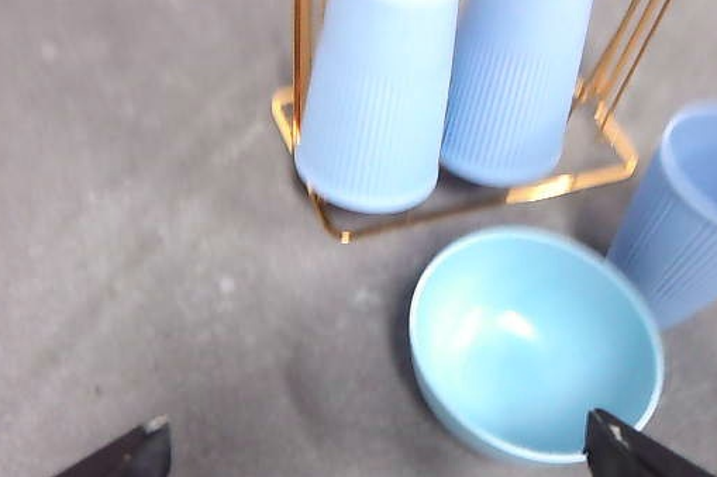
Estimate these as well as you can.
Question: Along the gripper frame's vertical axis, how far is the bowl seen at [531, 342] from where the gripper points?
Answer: down 3.2 in

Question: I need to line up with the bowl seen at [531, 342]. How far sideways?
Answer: right 3.2 in

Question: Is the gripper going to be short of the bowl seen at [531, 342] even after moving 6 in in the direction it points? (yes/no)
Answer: yes

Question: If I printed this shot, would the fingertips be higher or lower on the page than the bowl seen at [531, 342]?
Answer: lower

